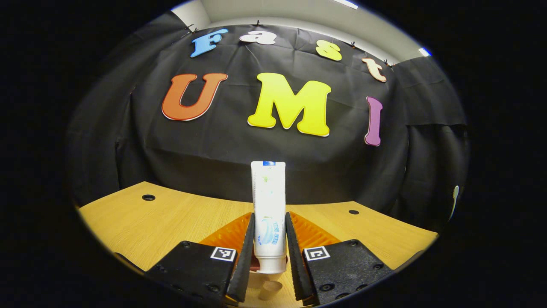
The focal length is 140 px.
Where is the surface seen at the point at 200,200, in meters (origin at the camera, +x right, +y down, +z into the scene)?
(-0.261, 0.178, 0.430)

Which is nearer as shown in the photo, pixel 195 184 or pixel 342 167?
pixel 195 184

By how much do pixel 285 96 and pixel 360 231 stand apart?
0.62 m

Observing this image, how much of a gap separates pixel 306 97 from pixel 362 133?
32.7cm

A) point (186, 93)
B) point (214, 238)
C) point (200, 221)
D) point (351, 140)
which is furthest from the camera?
point (351, 140)

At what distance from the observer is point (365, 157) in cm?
57.6

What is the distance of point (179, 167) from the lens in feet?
1.43

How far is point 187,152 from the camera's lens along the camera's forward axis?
43.5 centimetres

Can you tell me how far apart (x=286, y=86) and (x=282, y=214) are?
0.55 m

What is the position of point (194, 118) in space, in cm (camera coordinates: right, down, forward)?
(-29.3, -16.9, 44.0)

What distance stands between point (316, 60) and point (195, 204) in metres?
0.90

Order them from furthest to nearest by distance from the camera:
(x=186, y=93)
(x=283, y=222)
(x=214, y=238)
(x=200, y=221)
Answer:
(x=186, y=93) > (x=200, y=221) > (x=283, y=222) > (x=214, y=238)

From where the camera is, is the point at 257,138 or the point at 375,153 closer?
the point at 257,138

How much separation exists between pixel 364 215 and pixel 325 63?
0.85 metres

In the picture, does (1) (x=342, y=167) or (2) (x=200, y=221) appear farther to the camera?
(1) (x=342, y=167)

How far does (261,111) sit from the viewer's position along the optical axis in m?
0.48

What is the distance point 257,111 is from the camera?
48.2 cm

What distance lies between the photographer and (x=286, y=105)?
1.632 ft

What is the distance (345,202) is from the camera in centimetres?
61.3

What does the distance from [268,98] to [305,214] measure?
51.9 centimetres

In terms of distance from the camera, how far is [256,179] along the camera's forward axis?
0.13 meters

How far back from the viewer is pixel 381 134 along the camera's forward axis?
0.56 m

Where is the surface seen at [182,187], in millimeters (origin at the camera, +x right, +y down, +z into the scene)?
(-357, 136, 448)
